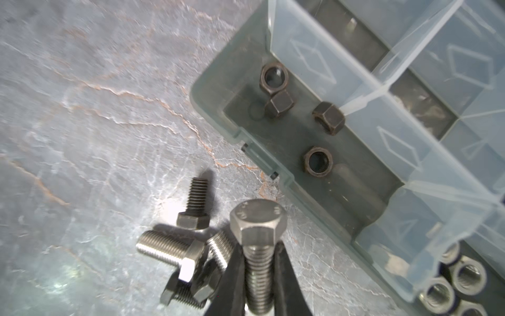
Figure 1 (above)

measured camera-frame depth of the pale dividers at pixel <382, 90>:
86 mm
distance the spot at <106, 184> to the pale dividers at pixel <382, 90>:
202 mm
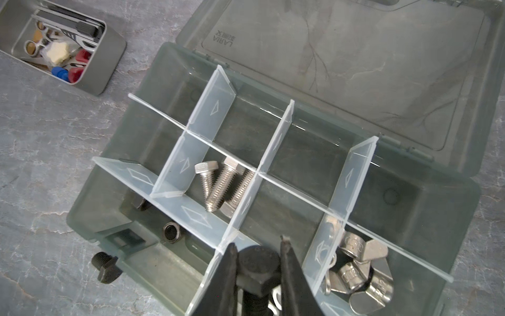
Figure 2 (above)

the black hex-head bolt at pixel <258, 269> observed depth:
77 mm
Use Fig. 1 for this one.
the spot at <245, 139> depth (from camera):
98 mm
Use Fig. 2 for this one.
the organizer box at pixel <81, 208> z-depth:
177 mm
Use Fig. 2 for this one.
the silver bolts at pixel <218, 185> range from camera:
177 mm
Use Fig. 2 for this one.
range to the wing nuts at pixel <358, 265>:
158 mm
